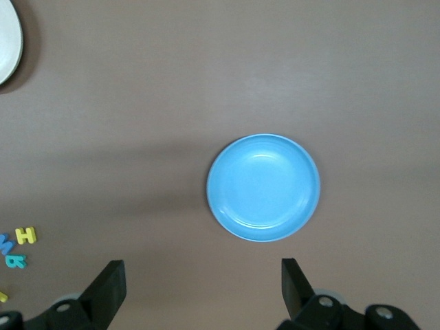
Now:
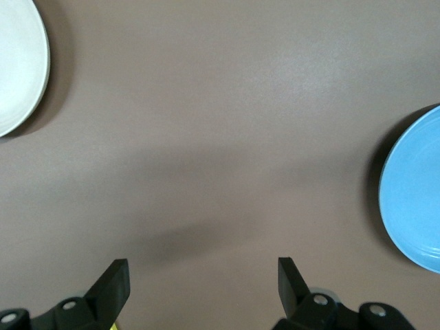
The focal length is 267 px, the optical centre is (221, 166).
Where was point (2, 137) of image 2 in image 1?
out of view
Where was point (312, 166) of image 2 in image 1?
[178, 155]
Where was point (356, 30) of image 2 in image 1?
[217, 79]
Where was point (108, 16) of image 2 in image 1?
[66, 33]
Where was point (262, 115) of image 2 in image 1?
[152, 117]
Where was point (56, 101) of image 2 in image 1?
[22, 77]
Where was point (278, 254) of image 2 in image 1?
[148, 206]
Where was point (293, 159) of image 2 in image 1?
[167, 148]
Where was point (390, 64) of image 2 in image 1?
[234, 104]
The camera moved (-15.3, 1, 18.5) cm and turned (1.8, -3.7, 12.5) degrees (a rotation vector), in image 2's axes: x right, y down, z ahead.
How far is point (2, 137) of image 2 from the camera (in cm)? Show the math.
In image 1: out of view, so can't triangulate
Estimated depth: about 31.2 cm
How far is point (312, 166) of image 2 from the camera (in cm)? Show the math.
In image 1: (178, 155)
Lens distortion: small
Without the rotation = (178, 155) rotated by (-1.8, 3.7, -12.5) degrees = (195, 171)
Parallax in x = 195 - 312 = -117 px
Pixels from centre = 195 - 221 = -26 px
Depth = (focal length * move right - pixels from centre * move ahead) / parallax = (267 * (-15.3) - (-26) * 18.5) / (-117) = (-4085.1 - (-481)) / (-117) = -3604.1 / (-117) = 30.8 cm
